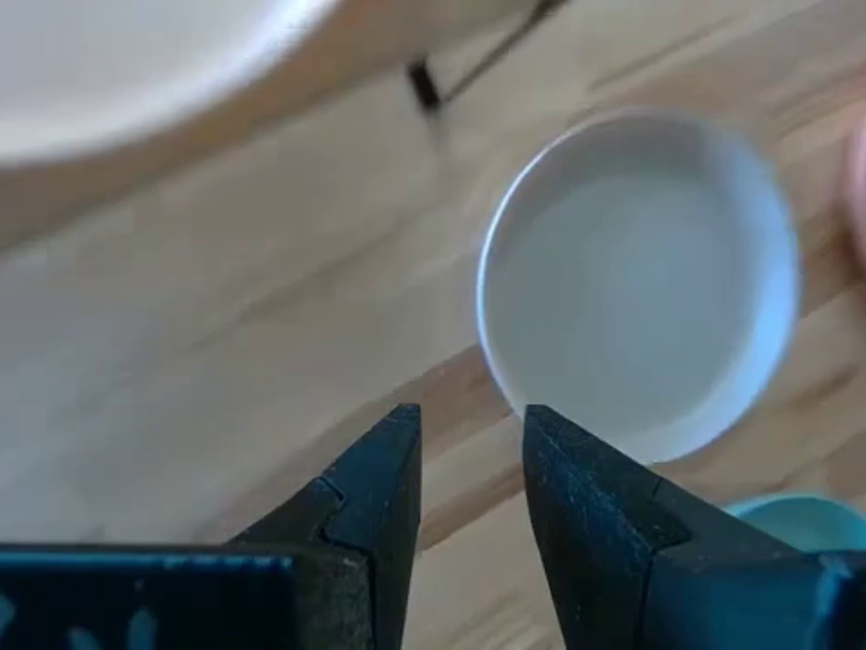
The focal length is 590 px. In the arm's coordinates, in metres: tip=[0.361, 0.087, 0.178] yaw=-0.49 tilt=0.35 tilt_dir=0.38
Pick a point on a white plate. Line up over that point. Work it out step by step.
White plate: at (641, 264)
Spot straight below the gripper: (359, 338)
Offset right in the image ≈ 0.157 m
Offset up in the image ≈ 0.037 m
Image right, in the arm's axes = (cos(yaw), sin(yaw)) = (cos(-0.49), sin(-0.49)) = (0.882, -0.471)
Image up, in the arm's axes = (-sin(yaw), cos(yaw)) = (0.471, 0.882)
Move = offset right · image right + offset up · image up = 0.157 · (0.882, -0.471) + 0.037 · (0.471, 0.882) = (0.156, -0.041) m
Target = tip + move = (0.361, 0.087) + (0.156, -0.041) = (0.517, 0.046) m
Length of the move = √(0.156² + (-0.041)²) = 0.161 m
Already lined up (within 0.02 m)? 0.161 ≥ 0.02, so no
